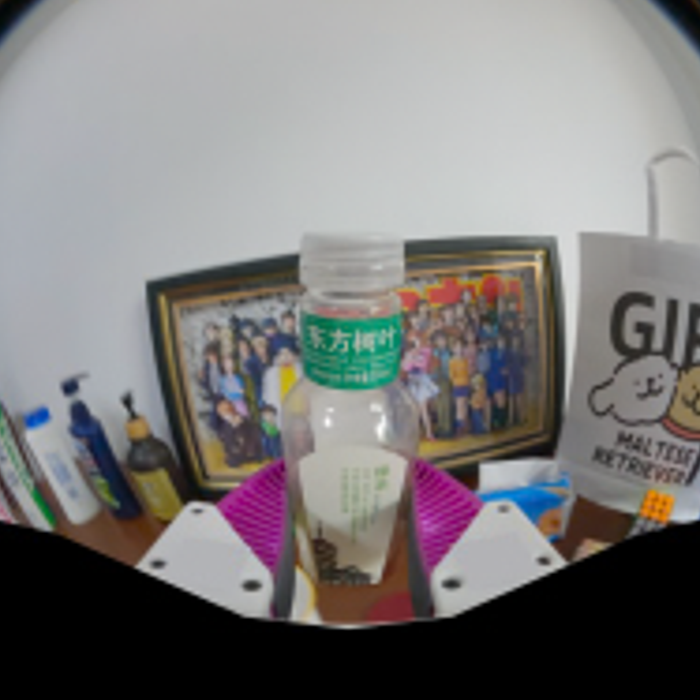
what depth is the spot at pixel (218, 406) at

Approx. 43.4 centimetres.

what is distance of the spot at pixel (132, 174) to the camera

Approx. 39.0 centimetres.

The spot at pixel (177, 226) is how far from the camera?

Approx. 42.3 centimetres.

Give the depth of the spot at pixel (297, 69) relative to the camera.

Approx. 36.0 centimetres.

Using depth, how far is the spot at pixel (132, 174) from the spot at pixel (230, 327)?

Approx. 32.5 centimetres.

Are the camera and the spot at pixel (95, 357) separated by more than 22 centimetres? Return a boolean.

True

